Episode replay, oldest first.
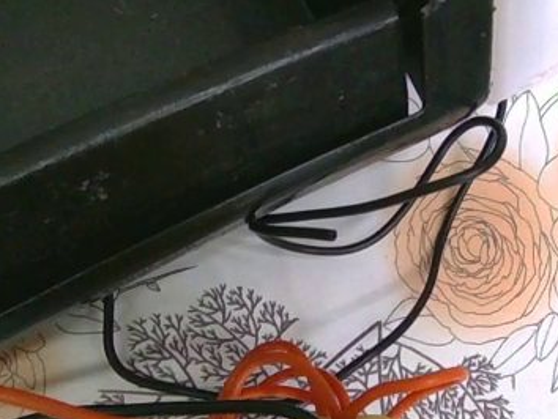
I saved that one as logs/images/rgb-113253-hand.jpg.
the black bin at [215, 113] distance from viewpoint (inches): 3.6
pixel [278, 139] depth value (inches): 3.8
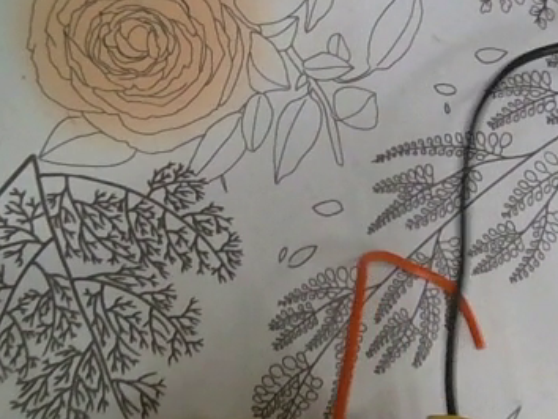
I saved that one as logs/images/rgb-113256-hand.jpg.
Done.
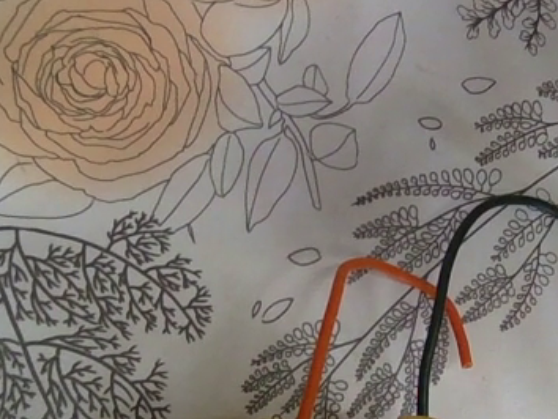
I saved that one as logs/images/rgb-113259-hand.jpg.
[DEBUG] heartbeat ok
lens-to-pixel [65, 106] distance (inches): 4.1
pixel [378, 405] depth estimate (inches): 4.1
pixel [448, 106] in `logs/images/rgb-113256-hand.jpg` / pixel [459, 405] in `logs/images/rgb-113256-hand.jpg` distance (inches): 2.3
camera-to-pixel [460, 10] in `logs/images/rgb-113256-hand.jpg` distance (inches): 4.9
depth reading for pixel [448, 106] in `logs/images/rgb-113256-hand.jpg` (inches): 4.8
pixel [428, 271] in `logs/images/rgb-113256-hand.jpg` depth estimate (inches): 4.5
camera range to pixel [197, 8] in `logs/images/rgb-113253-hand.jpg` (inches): 5.4
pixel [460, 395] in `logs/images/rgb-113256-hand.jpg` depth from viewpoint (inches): 4.4
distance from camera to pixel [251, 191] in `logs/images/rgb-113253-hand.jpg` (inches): 3.9
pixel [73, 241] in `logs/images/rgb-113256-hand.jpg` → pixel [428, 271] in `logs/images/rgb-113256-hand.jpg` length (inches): 2.5
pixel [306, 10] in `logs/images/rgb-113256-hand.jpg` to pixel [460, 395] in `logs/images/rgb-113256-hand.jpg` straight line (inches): 3.1
